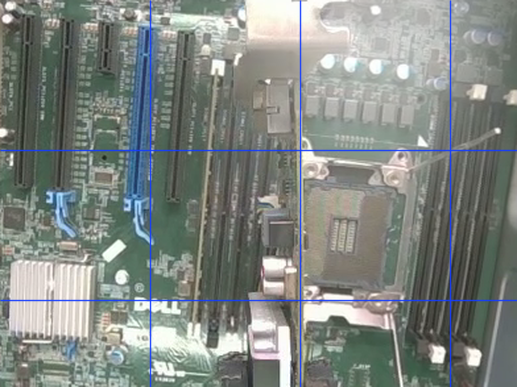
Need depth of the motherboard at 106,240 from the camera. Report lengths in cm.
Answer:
28.5
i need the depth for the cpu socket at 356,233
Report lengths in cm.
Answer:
29.2
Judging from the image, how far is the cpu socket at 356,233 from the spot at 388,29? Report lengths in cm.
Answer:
11.2
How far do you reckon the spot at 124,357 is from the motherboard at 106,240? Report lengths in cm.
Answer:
6.8
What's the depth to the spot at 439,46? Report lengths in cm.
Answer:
28.9
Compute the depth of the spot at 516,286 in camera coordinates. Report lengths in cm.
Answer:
28.3
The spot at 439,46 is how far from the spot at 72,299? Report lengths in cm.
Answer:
24.4
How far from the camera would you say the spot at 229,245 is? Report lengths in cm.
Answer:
28.5
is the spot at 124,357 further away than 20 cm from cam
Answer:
Yes.
